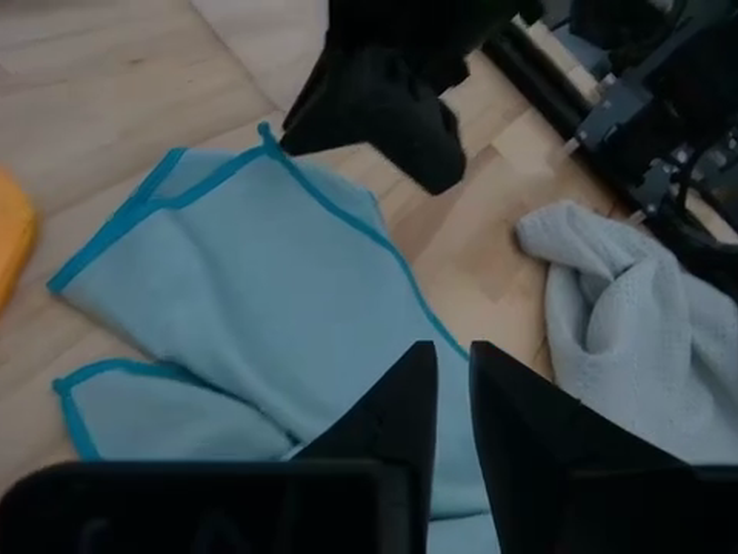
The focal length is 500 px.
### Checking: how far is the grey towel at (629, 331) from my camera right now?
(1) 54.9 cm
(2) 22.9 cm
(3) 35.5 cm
(3) 35.5 cm

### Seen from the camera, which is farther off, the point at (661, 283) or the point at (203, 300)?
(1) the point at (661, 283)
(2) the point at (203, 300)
(1) the point at (661, 283)

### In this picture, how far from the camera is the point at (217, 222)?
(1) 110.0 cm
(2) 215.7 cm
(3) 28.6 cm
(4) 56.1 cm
(3) 28.6 cm

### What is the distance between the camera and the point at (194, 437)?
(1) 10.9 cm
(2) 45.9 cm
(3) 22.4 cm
(3) 22.4 cm

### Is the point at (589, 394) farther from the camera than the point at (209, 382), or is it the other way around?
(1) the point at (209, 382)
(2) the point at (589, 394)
(2) the point at (589, 394)

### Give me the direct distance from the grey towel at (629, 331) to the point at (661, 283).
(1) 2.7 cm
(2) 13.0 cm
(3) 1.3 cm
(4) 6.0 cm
(2) 13.0 cm

